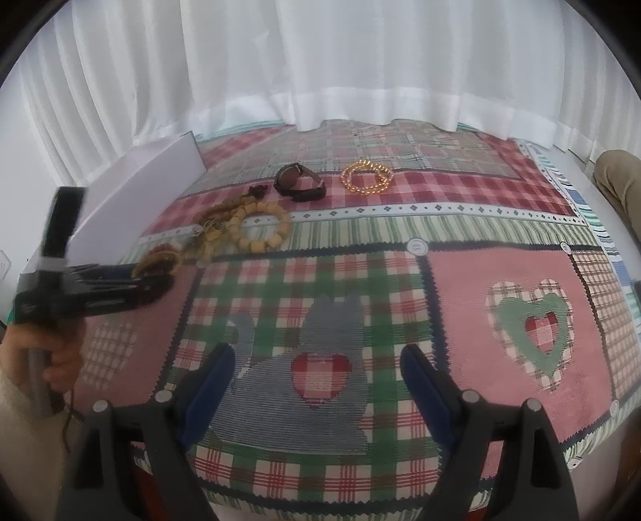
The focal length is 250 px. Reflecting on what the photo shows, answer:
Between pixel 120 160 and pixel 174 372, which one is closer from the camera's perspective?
pixel 174 372

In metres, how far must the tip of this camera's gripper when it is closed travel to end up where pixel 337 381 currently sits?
0.07

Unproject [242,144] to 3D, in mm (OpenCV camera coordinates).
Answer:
(-173, -311, 500)

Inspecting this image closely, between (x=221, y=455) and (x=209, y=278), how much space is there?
0.612 ft

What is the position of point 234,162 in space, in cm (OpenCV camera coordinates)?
(-16.4, -23.1, 43.9)

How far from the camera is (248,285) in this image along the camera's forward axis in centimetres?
24.6

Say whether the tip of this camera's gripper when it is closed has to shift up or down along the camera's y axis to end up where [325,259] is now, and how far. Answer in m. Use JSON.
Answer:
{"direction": "up", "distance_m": 0.054}

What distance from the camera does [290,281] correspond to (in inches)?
9.49

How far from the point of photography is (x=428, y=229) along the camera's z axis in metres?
0.25

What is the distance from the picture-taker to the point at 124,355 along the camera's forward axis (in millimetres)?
210

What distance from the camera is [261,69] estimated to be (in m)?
0.43

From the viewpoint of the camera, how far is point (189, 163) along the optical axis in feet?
1.29

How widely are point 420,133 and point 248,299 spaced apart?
475mm

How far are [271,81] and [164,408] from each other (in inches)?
25.36

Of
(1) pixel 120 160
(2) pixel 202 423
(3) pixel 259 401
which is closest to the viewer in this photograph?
(2) pixel 202 423

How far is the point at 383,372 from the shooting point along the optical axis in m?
0.17

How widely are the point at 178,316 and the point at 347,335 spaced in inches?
7.05

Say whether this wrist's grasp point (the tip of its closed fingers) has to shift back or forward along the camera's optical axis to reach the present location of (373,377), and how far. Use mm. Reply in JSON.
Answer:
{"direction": "forward", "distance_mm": 46}

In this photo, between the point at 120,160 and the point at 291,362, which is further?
the point at 120,160

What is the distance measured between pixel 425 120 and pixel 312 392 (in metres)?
0.61

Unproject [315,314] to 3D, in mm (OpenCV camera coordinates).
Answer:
(-1, 33, 215)

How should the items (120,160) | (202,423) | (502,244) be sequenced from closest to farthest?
(202,423)
(502,244)
(120,160)

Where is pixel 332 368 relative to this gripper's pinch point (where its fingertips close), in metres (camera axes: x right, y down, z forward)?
(0.012, 0.036, 0.055)

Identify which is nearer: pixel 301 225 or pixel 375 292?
pixel 375 292

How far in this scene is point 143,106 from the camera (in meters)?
0.46

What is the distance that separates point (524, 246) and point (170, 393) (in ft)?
1.16

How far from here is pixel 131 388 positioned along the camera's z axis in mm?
182
